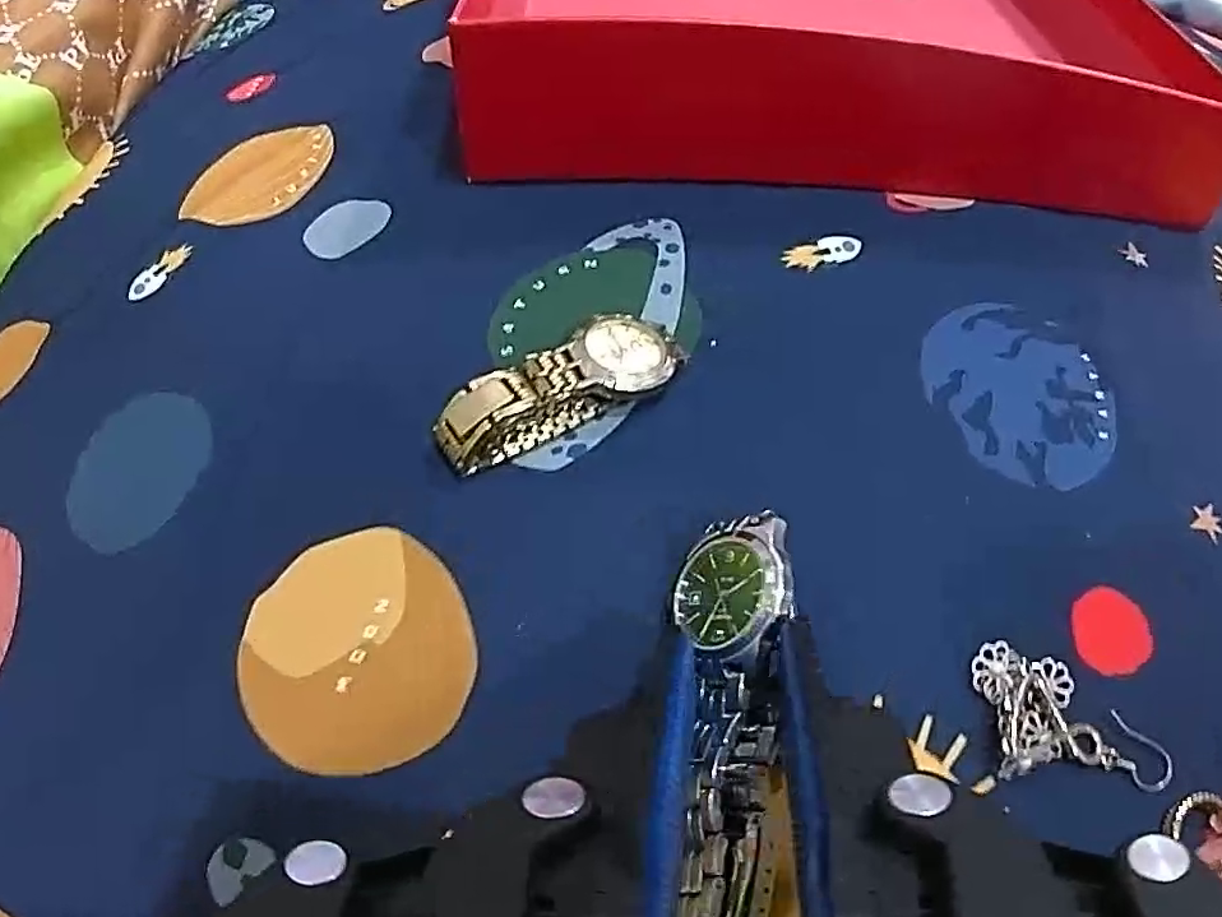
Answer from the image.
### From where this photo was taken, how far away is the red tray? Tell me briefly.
The camera is 180 mm from the red tray.

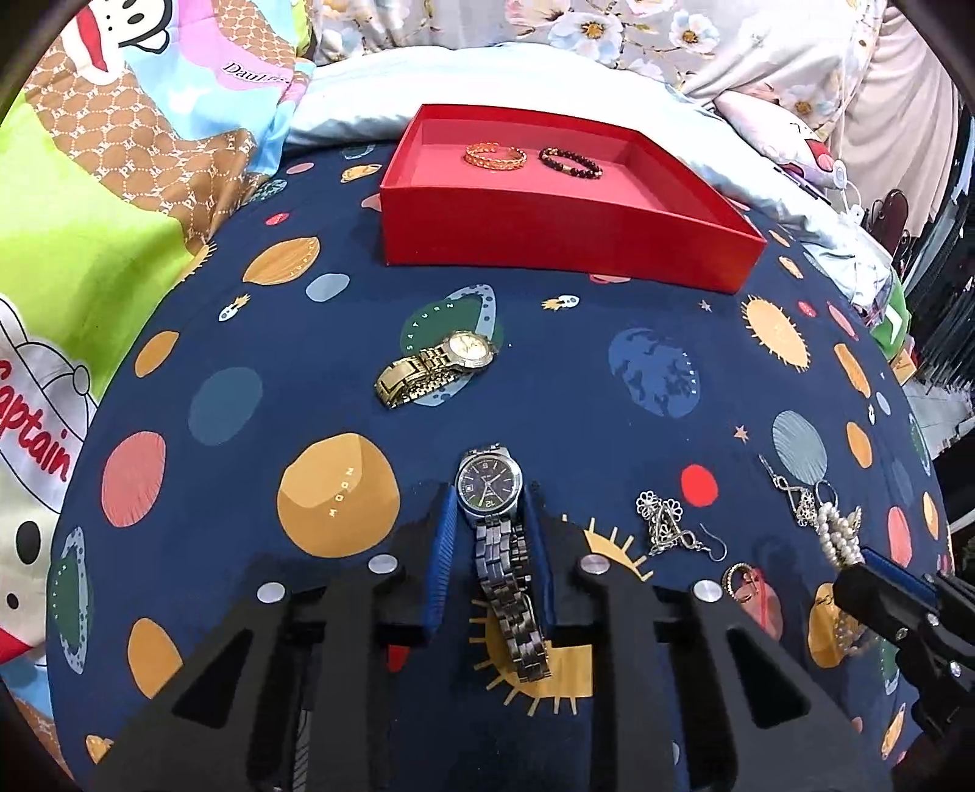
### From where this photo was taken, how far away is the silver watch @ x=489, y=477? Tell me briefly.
The camera is 118 mm from the silver watch @ x=489, y=477.

